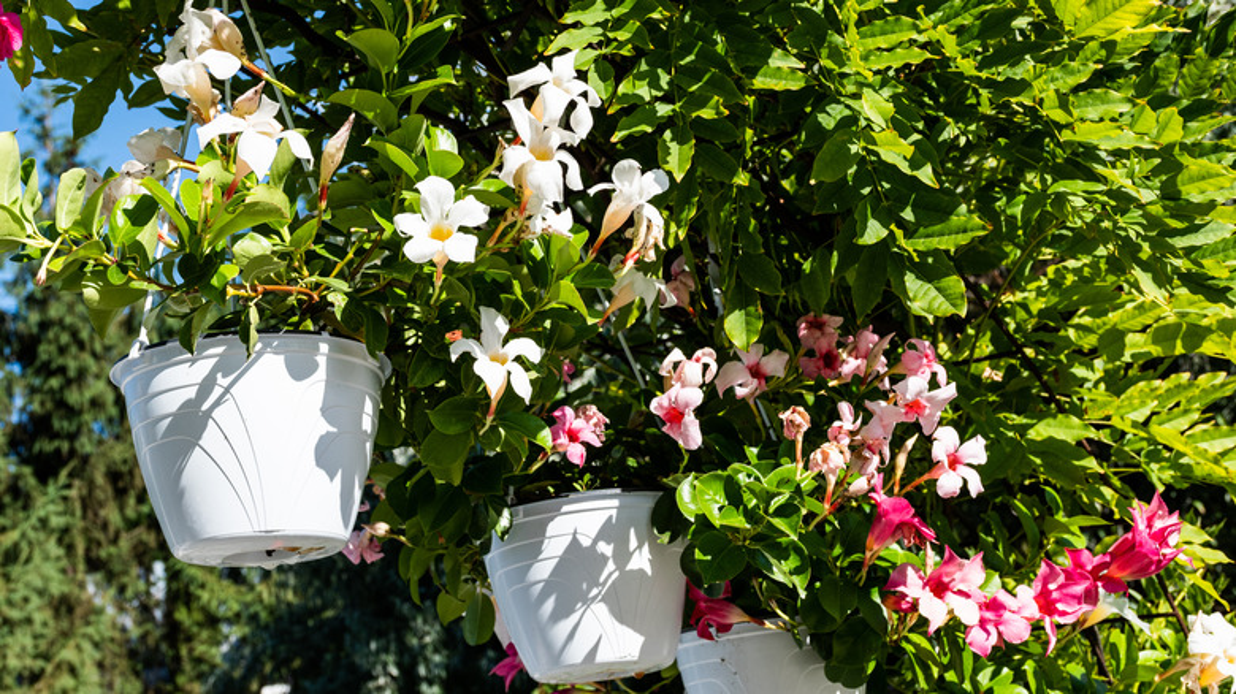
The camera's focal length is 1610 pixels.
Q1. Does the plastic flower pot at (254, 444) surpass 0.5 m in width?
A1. nope

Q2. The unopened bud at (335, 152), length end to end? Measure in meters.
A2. approximately 0.07 m

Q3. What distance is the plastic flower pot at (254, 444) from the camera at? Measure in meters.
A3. approximately 1.40 m

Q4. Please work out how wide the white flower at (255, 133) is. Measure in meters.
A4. approximately 0.09 m

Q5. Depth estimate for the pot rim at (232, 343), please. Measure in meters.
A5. approximately 1.39 m

